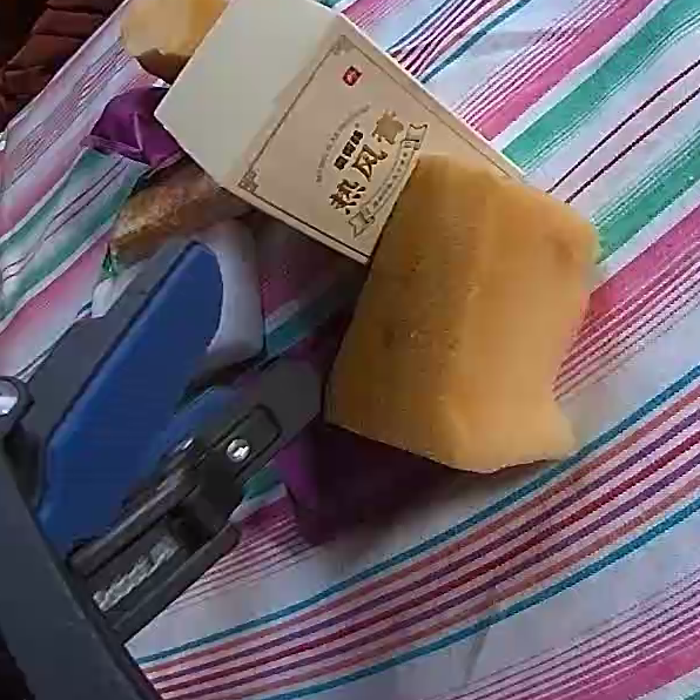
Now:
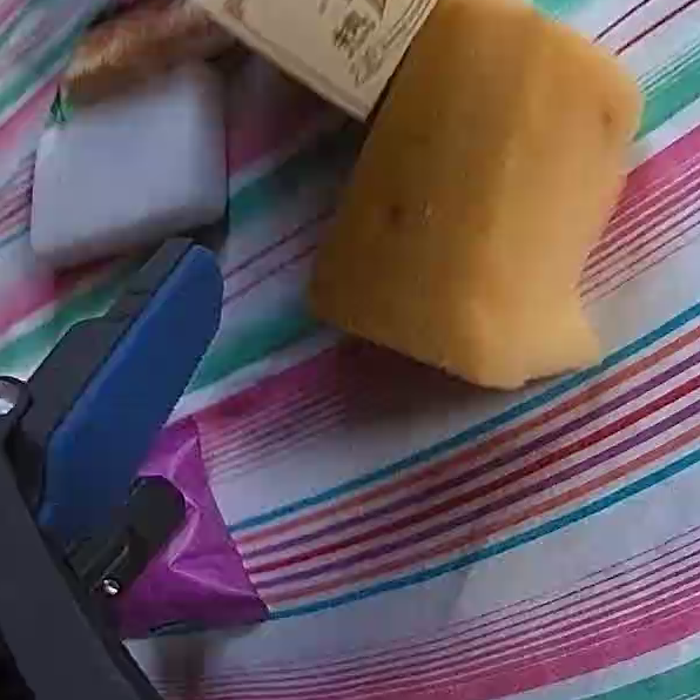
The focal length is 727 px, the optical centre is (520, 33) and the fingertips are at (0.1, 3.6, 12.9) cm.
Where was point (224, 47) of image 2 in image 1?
[248, 210]
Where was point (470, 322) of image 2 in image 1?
[444, 416]
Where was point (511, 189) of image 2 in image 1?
[472, 313]
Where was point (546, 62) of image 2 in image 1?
[495, 213]
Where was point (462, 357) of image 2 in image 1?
[442, 446]
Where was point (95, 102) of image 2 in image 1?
[142, 258]
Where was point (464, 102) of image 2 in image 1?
[437, 246]
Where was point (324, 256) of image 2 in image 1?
[338, 375]
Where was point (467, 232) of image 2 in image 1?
[443, 349]
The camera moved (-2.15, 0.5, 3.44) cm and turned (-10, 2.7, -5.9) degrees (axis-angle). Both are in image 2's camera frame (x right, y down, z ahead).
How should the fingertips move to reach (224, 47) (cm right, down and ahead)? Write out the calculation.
Match in image 1: (248, 210)
Lens distortion: too large to triangulate
Estimated depth ≈ 23.9 cm
Right of the camera ≈ -10.3 cm
Down from the camera ≈ 0.5 cm
From the fingertips = (right, down, depth) - fingertips = (-10.3, 0.5, 23.9) - (0.1, 3.6, 12.9) = (-10.4, -3.1, 11.0) cm
Would closing now pinch that exact spot? no
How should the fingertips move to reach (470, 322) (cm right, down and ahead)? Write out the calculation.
Match in image 1: (444, 416)
Lens distortion: too large to triangulate
Estimated depth ≈ 12.7 cm
Right of the camera ≈ -0.9 cm
Down from the camera ≈ 5.4 cm
From the fingertips = (right, down, depth) - fingertips = (-0.9, 5.4, 12.7) - (0.1, 3.6, 12.9) = (-1.0, 1.8, -0.2) cm
Would closing now pinch that exact spot? maybe
